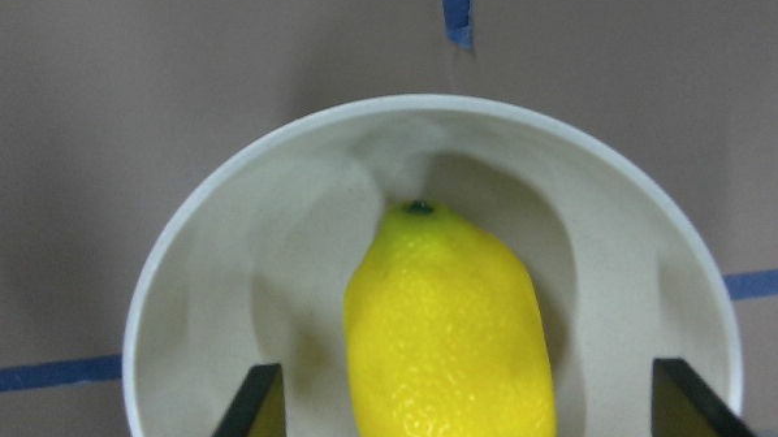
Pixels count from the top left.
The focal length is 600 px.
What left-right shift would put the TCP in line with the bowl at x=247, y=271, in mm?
67 mm left, approximately.
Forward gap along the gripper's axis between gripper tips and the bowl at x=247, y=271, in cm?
Approx. 3.5 cm.
